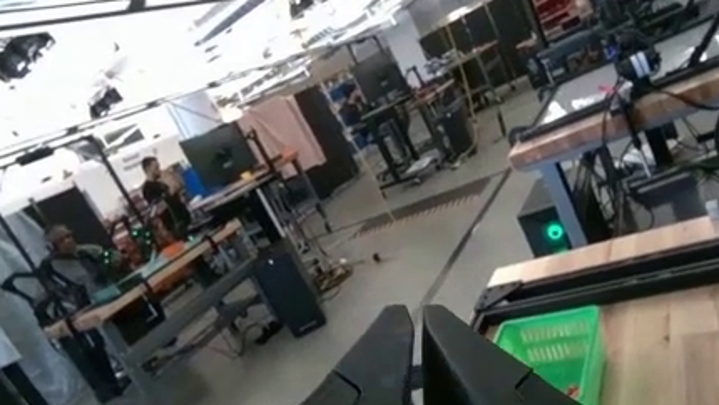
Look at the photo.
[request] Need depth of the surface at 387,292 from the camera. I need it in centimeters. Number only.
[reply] 363.7
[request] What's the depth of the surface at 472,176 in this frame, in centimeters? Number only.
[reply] 521.0
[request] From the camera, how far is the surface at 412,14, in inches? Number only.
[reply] 220.5
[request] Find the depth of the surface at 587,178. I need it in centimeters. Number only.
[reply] 215.3
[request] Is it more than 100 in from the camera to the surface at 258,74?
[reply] Yes.
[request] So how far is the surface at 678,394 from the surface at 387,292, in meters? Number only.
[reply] 3.200
